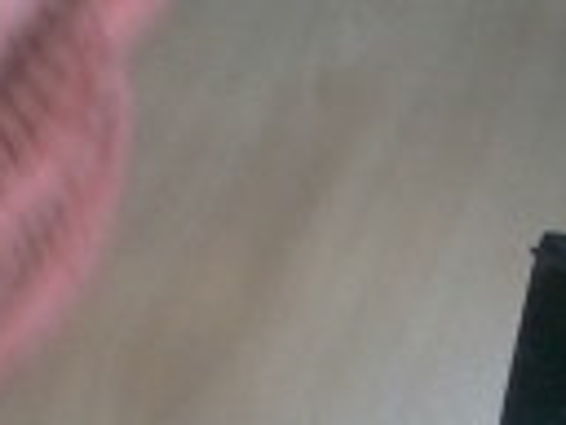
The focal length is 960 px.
(1) How far into the scene is the spot at pixel (254, 90), counting from the camera?
Solution: around 28.6cm
(2) Let me know the depth of the spot at pixel (311, 413).
Solution: around 22.4cm
(3) depth of the spot at pixel (325, 263)
Solution: around 25.2cm
(4) how far away is the spot at pixel (510, 117) from the camera in this shot
Solution: around 30.0cm
